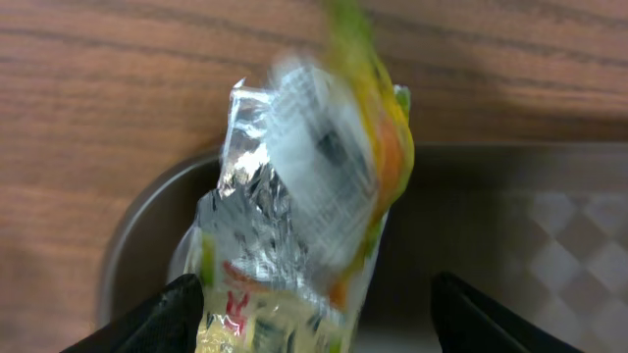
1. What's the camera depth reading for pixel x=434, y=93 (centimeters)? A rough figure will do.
11
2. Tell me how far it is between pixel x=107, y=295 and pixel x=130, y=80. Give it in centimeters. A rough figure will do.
8
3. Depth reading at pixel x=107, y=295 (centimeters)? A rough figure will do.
11
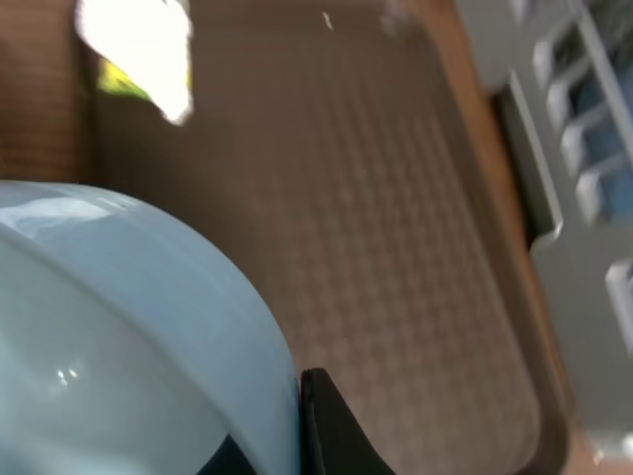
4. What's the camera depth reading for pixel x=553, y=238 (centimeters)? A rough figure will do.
36
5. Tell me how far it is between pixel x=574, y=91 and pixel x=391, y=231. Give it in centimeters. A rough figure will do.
18
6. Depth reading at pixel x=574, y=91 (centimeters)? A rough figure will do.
34
